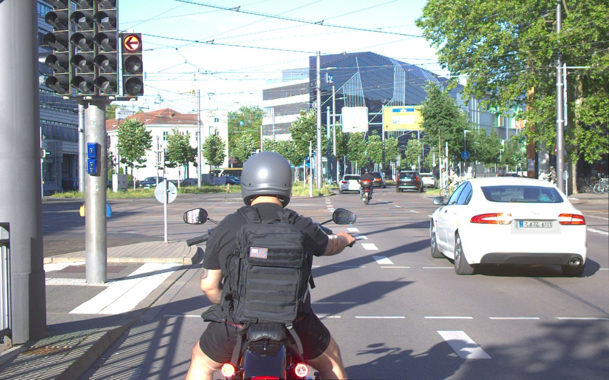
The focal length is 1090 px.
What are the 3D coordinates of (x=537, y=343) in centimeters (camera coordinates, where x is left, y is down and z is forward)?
(-209, 139, 967)

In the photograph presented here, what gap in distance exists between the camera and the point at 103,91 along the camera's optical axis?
13.7 meters

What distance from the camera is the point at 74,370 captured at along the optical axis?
7631mm

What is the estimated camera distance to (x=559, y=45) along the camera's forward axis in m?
60.9

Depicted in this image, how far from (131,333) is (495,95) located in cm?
5960

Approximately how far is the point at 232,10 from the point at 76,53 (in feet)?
46.4

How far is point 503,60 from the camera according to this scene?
69.3m

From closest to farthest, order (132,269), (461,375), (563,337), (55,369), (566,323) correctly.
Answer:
1. (55,369)
2. (461,375)
3. (563,337)
4. (566,323)
5. (132,269)

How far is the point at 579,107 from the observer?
6379cm

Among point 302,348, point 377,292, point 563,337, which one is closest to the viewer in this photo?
point 302,348

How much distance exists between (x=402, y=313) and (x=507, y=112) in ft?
199

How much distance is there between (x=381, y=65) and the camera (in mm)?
43073

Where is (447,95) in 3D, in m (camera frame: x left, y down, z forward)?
(-9.99, -6.20, 74.90)

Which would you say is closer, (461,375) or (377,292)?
(461,375)

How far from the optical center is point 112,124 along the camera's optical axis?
14.1 metres

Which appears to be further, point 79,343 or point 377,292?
point 377,292

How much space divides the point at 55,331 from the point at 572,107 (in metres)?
55.4

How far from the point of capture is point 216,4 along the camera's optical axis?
31011 mm

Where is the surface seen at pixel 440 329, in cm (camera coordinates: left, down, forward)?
(-133, 137, 1047)

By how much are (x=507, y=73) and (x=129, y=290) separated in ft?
191

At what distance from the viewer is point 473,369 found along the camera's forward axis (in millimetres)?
8431

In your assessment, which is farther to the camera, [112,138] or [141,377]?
[112,138]

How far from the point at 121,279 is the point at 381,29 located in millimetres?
20696
